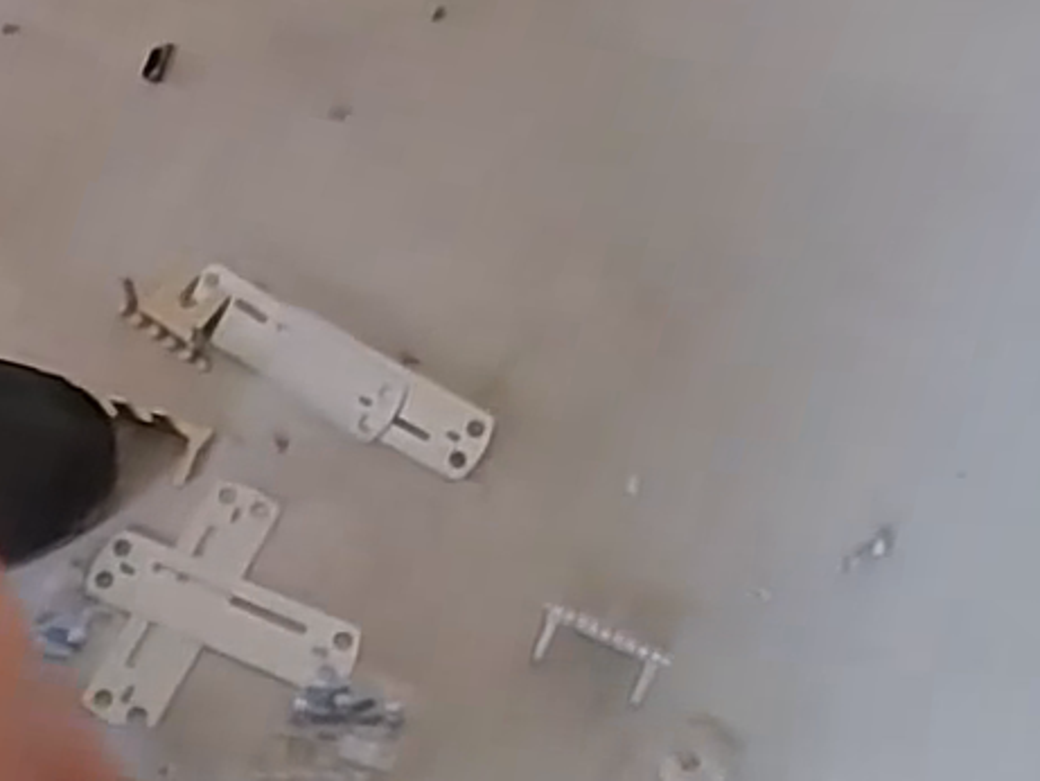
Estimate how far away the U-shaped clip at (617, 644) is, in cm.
47.4
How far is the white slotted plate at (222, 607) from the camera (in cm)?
48.9
